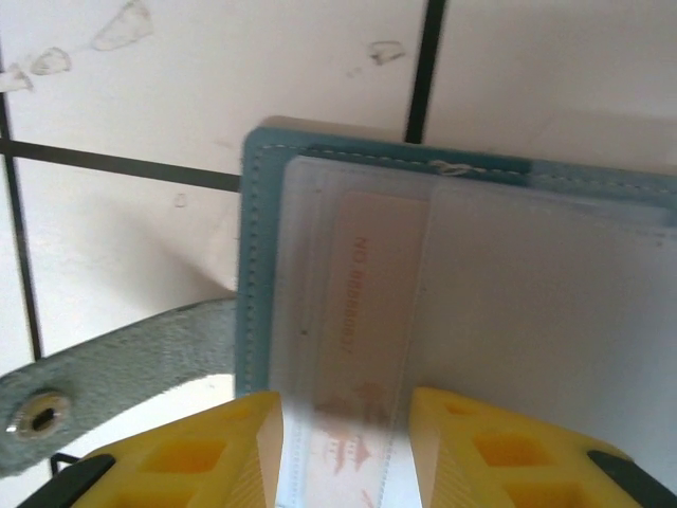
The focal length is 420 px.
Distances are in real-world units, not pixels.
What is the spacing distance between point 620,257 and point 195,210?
0.089m

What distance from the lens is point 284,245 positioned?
0.090m

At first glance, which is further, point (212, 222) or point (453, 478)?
point (212, 222)

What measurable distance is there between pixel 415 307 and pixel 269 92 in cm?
5.4

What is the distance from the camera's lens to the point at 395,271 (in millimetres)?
85

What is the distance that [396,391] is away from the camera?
0.305ft

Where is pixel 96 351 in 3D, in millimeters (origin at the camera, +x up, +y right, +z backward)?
(-19, -48, -83)

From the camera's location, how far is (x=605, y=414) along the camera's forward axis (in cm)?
8.3

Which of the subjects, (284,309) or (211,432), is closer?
(211,432)

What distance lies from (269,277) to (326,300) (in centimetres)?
1.4

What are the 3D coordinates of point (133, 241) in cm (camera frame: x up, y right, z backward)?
(0.4, -5.2, -10.5)

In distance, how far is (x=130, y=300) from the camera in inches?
4.38

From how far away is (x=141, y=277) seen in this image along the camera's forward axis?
10.8 centimetres

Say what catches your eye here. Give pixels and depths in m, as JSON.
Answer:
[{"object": "pale card", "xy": [370, 307], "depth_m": 0.088}]

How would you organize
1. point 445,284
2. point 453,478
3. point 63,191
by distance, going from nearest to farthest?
point 453,478 < point 445,284 < point 63,191

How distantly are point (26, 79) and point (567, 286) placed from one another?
127 millimetres

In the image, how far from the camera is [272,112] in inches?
3.47

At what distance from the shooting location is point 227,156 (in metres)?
0.093
